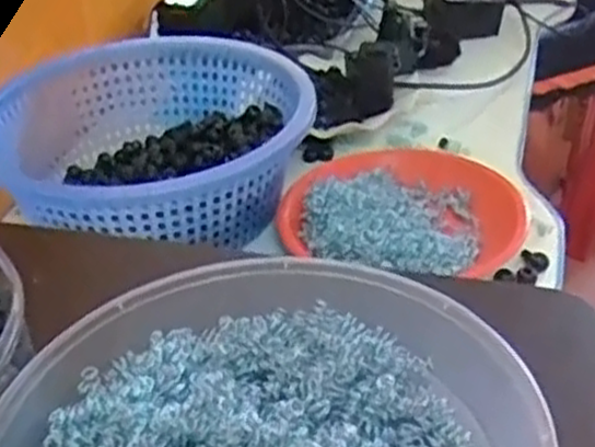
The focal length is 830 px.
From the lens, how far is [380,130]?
839mm

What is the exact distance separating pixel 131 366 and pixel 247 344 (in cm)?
5.8

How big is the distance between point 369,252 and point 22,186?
264 millimetres

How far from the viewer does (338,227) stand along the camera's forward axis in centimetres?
65.2

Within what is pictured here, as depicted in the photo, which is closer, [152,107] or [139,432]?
[139,432]

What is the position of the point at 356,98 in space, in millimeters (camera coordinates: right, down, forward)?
(59, -127, 844)

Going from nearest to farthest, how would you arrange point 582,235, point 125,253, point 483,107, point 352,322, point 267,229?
point 352,322
point 125,253
point 267,229
point 483,107
point 582,235

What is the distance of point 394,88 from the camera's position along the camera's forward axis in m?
0.850

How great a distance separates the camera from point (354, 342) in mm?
415

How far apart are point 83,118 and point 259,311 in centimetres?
43.7

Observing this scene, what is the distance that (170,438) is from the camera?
35.1 centimetres

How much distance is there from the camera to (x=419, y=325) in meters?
0.416

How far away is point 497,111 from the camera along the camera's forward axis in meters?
0.993

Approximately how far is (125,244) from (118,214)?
0.070 metres

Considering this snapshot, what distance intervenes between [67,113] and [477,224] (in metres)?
0.403

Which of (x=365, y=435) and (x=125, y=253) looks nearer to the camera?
(x=365, y=435)

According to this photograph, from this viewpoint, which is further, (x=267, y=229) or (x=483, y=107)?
(x=483, y=107)

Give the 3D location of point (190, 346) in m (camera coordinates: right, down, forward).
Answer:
(-0.053, 0.062, 0.416)

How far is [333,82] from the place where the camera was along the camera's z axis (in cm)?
87.5

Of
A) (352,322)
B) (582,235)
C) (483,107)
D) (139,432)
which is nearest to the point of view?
(139,432)

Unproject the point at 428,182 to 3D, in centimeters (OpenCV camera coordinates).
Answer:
(11.7, -3.7, 74.6)

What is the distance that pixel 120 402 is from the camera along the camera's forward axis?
37.7cm

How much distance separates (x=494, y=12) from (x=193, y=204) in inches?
24.03
